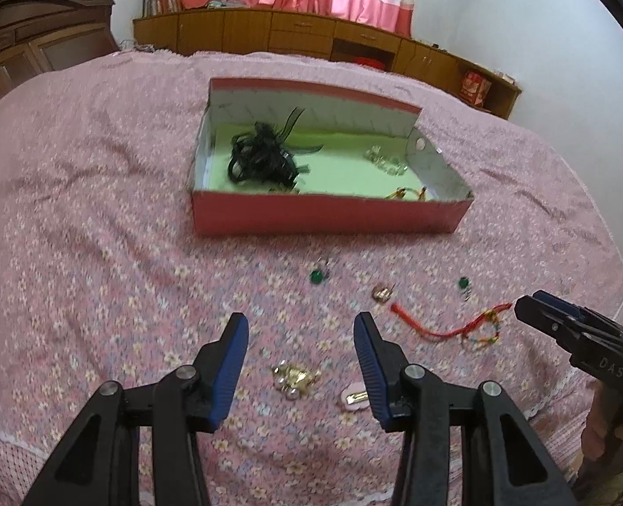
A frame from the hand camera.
[request] What depth would a depth sensor at the camera report for the red box at [328, 214]?
[reply] 21.0 centimeters
[request] Compute the depth of the pink floral cover at [82, 238] in camera coordinates.
[reply] 17.2 centimeters
[request] When you look at this picture and think about how far things are from the camera, which would you say is nearer, the pink hair clip at [353, 398] or the point at [161, 166]?
[reply] The pink hair clip at [353, 398]
[request] Quick sanity check: the point at [458, 110] more than 30 centimeters out from the camera? Write 1 for yes and 0 for no.
[reply] 1
